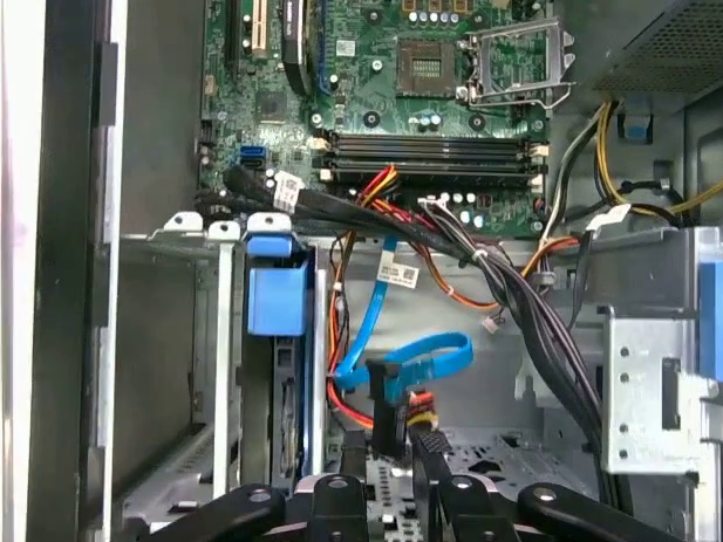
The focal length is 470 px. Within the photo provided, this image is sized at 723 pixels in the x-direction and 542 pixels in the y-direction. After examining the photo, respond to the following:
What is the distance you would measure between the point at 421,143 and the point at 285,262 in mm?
170

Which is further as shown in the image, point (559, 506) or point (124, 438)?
point (124, 438)

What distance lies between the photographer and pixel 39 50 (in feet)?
1.13

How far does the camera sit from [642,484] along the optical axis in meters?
0.21

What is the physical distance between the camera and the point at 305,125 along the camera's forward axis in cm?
32.7

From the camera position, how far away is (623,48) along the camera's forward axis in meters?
0.25

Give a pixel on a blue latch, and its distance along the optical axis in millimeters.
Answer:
(716, 316), 173 millimeters

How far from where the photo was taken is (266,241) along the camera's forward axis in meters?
0.18

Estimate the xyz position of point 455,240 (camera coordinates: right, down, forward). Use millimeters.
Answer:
(54, -18, 268)

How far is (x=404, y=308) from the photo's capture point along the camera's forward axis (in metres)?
0.34

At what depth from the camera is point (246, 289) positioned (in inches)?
7.41

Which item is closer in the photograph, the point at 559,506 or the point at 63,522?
the point at 559,506

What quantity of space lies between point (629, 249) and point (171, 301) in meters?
0.26

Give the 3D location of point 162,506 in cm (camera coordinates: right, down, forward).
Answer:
(-8.2, 9.8, 19.0)

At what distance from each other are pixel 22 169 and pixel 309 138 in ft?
0.71

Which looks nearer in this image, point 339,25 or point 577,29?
point 577,29

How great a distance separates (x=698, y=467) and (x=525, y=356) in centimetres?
10.8

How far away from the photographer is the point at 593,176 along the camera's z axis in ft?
1.11
